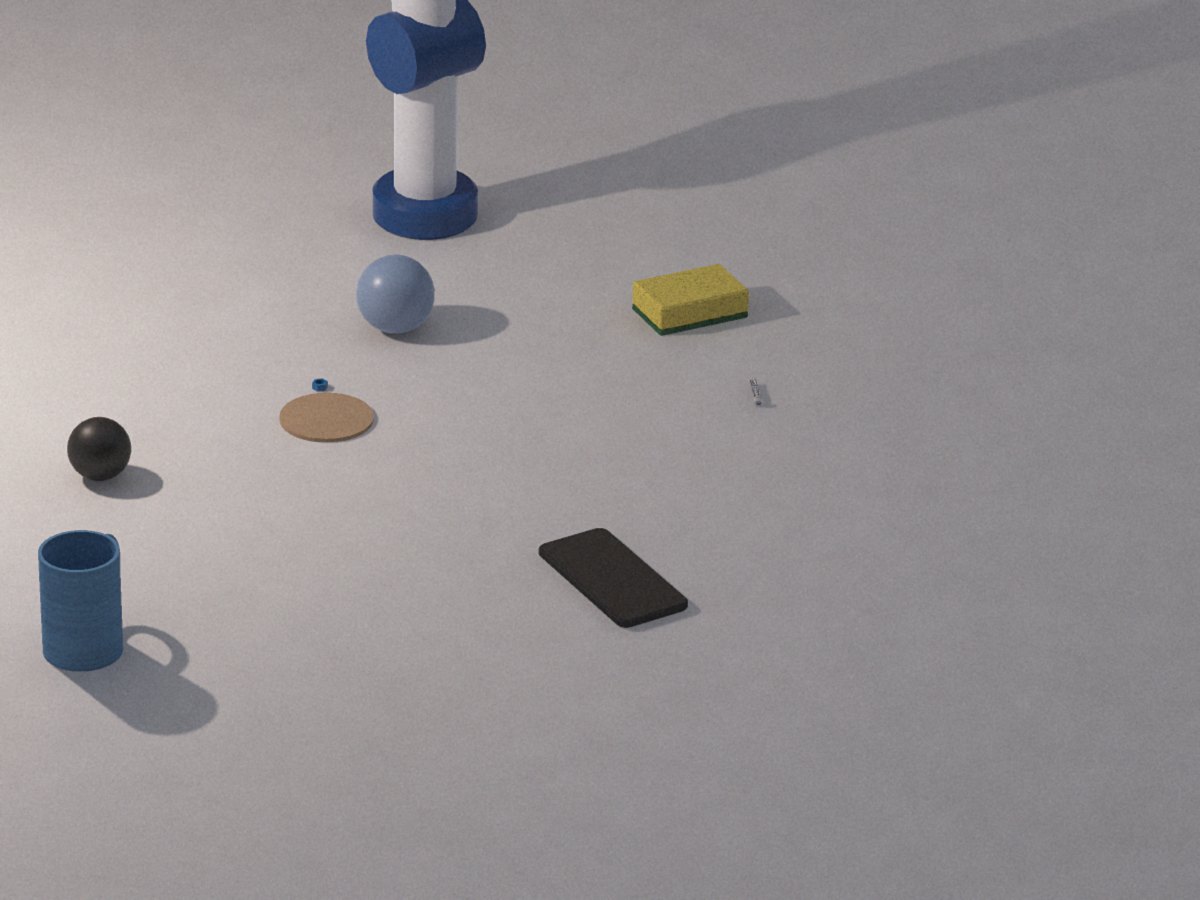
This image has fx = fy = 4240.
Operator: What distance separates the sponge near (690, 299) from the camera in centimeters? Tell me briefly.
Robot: About 401cm from the camera.
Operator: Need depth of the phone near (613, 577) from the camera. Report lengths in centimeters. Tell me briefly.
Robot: That's 361cm.
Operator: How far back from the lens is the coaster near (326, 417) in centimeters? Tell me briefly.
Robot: About 385cm from the camera.
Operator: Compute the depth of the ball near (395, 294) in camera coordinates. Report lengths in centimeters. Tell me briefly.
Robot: 395cm from the camera.
